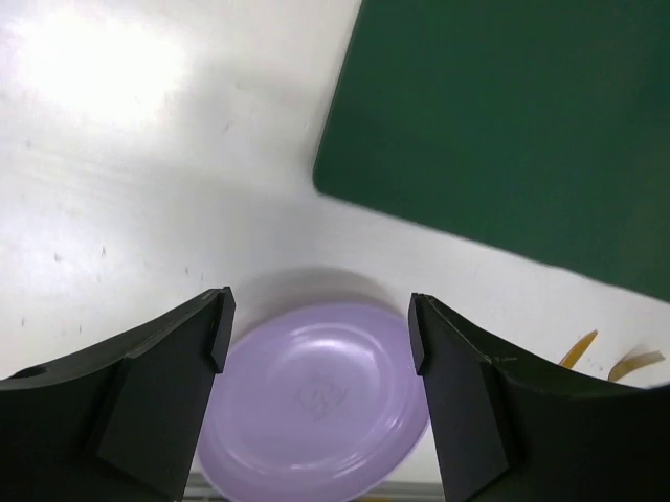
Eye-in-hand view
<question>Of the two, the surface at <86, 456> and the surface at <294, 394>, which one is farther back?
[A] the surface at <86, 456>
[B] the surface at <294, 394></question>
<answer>B</answer>
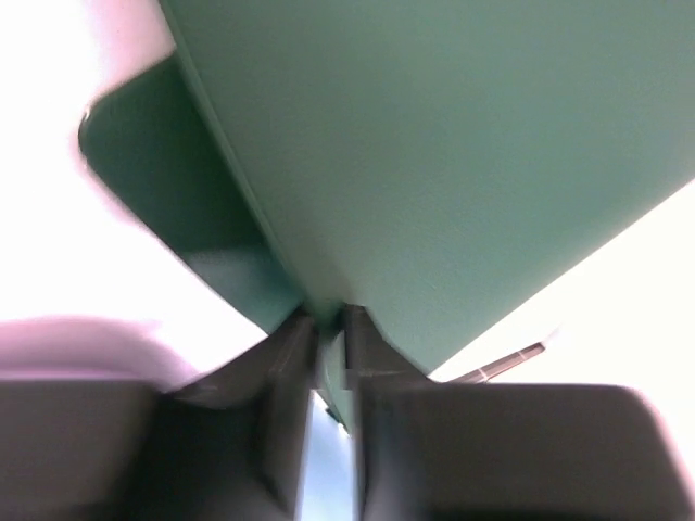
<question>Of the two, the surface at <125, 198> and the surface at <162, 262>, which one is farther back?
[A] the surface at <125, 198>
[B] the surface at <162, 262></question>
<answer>B</answer>
